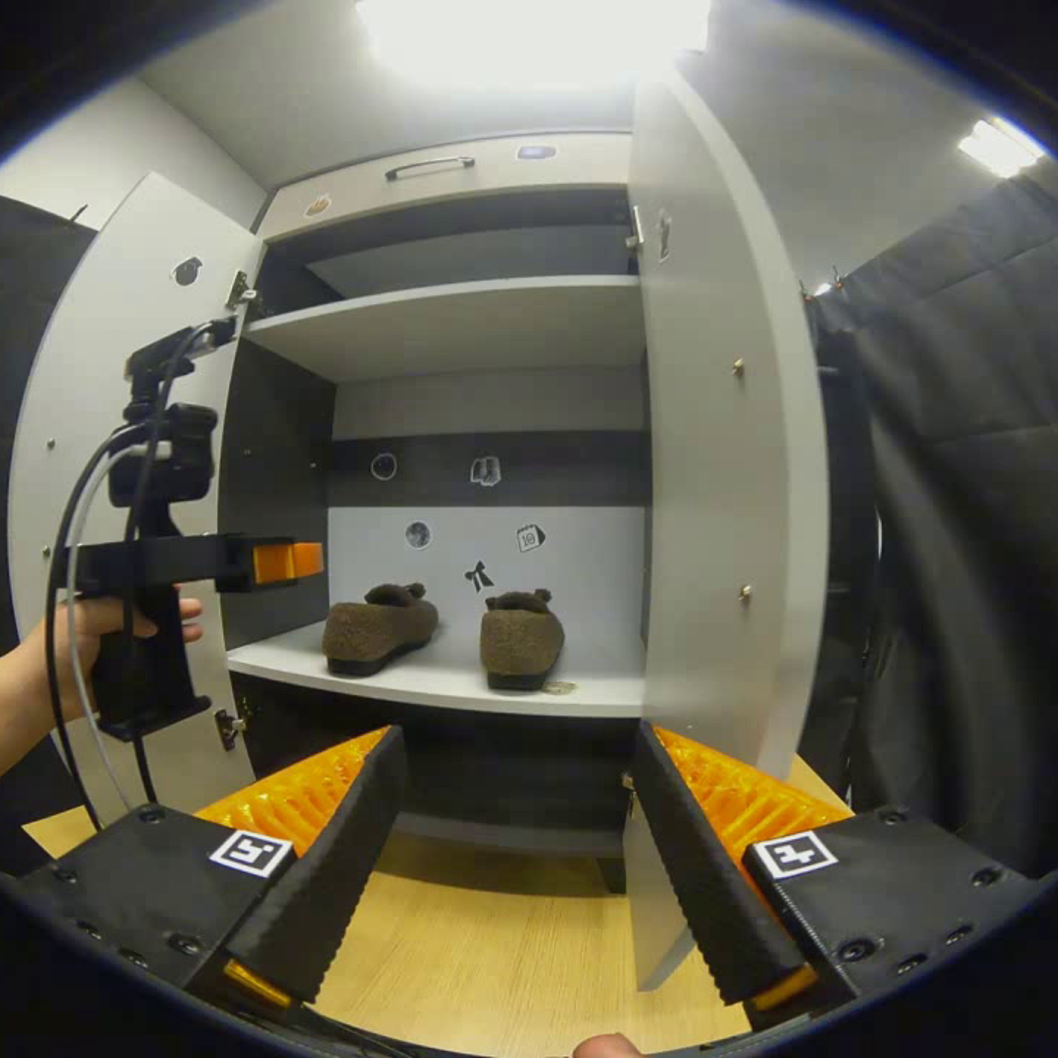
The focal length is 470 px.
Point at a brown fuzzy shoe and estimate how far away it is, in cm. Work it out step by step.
Pixel: (525, 637)
Opposite edges: (481, 639), (563, 639)
Span in pixels = 563 − 481 = 82 px
Actual span ≈ 7.9 cm
Depth = focal length × actual span / span in pixels = 470 × 7.9 / 82 = 45.3 cm
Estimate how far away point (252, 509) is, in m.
0.517
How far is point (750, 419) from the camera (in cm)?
15.4
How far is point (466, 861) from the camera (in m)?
0.464
